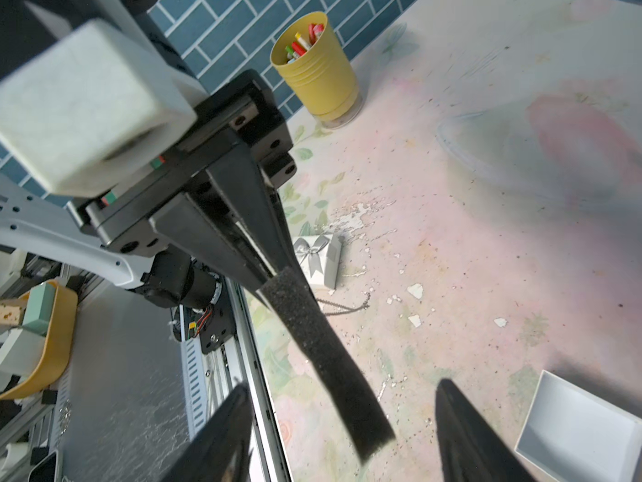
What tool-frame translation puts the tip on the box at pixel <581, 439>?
right by 217 millimetres / down by 197 millimetres / forward by 102 millimetres
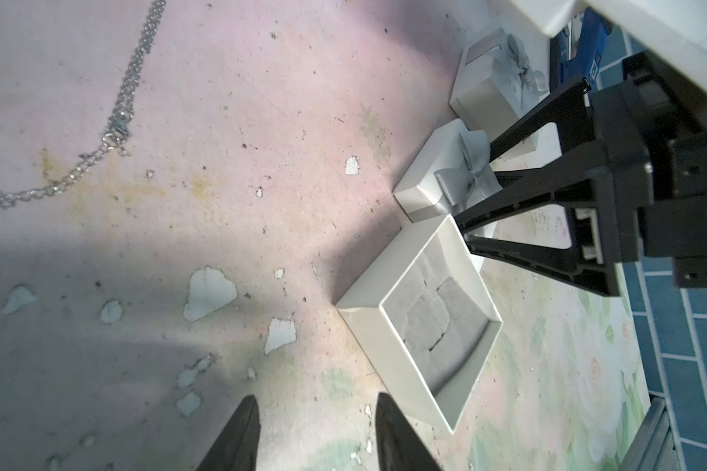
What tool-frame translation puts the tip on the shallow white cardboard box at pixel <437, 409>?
right by 54 millimetres / down by 32 millimetres / forward by 17 millimetres
